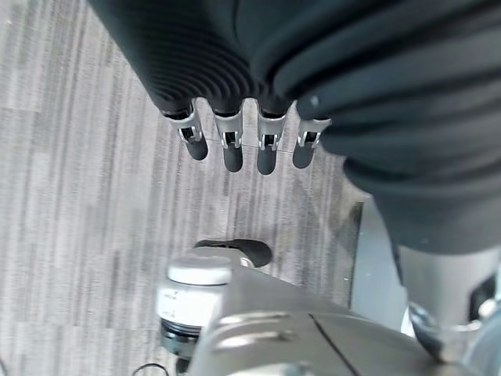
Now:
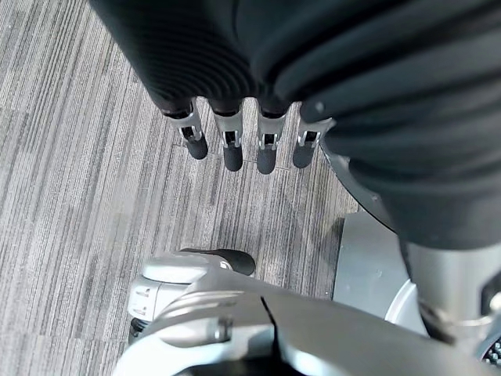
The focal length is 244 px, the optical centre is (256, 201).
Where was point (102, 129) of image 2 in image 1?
[112, 124]
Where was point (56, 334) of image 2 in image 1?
[88, 324]
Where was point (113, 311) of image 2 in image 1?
[139, 302]
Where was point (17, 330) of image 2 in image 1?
[52, 323]
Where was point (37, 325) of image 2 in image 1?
[70, 317]
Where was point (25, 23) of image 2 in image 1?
[24, 17]
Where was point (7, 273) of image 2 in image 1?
[37, 270]
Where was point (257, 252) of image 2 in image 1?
[273, 241]
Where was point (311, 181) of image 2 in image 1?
[327, 165]
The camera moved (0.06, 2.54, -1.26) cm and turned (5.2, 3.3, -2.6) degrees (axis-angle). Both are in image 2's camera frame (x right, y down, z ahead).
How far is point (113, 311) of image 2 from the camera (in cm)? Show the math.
In image 1: (139, 302)
Lens distortion: small
Corrected for the turn = (139, 302) rotated by (-5.2, -3.3, 2.6) degrees = (110, 326)
Parallax in y = 326 - 311 = 15 px
Pixels from centre = 326 - 201 = 125 px
Depth = (focal length · move down - pixels from centre · move ahead) / parallax = (244 · 2.54 - 125 · (-1.26)) / 15 = (619.76 - (-157.5)) / 15 = 777.26 / 15 = 51.8 cm
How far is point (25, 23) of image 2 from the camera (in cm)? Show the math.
In image 1: (24, 17)
Lens distortion: small
Corrected for the turn = (24, 17) rotated by (-5.2, -3.3, 2.6) degrees = (20, 30)
Parallax in y = 30 - 23 = 7 px, too small to triangulate
Depth by eye ≈ 55.9 cm
